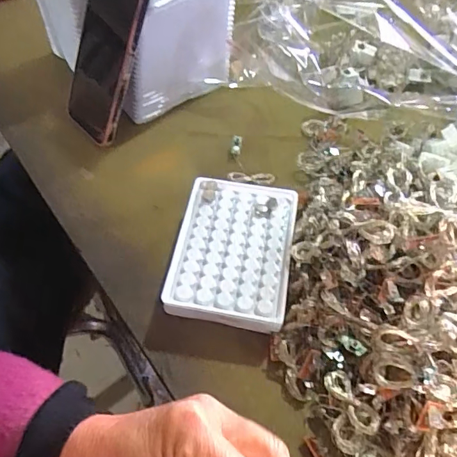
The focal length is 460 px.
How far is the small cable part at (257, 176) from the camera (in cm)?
46.7
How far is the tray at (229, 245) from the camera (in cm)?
39.1
